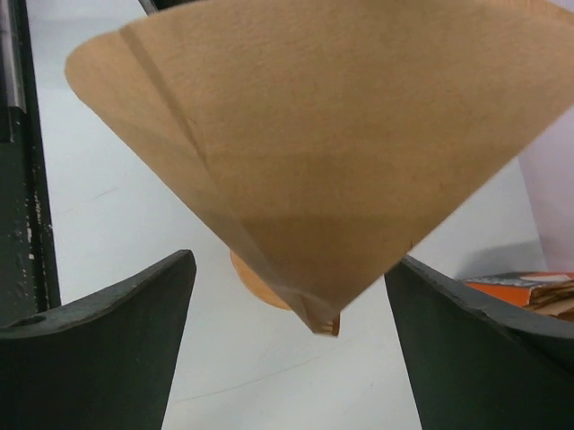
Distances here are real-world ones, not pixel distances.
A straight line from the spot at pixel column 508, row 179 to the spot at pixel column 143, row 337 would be 0.642 meters long.
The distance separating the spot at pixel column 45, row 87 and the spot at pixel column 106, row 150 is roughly 0.101 meters.
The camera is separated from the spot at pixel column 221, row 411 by 0.412 meters.
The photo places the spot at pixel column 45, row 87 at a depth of 0.412 meters.
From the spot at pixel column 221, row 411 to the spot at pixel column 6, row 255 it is 0.296 meters.
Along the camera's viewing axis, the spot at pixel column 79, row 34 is 0.432 meters out.
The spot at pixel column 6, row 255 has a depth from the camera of 0.373 meters.
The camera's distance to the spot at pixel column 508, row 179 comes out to 0.586 meters.
